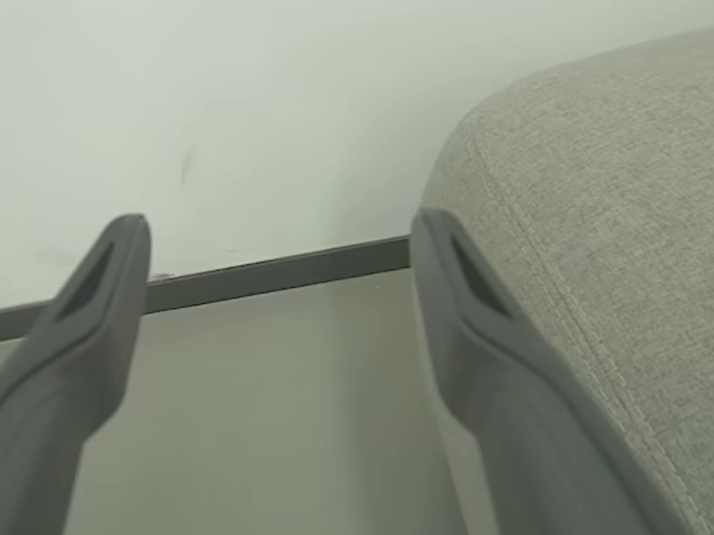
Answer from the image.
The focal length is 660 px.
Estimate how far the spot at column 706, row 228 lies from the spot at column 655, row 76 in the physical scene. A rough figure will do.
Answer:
Straight line: 12 centimeters.
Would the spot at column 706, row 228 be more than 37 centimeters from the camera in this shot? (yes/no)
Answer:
no
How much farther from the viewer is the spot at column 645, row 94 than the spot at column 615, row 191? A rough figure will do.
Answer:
4 centimeters more distance.
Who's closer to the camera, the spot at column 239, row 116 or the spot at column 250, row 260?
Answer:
The nearer one is the spot at column 239, row 116.
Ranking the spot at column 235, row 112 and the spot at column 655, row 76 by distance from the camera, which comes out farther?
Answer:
The spot at column 235, row 112, it's more distant.
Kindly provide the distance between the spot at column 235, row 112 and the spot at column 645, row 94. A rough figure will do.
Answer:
Best guess: 38 centimeters.
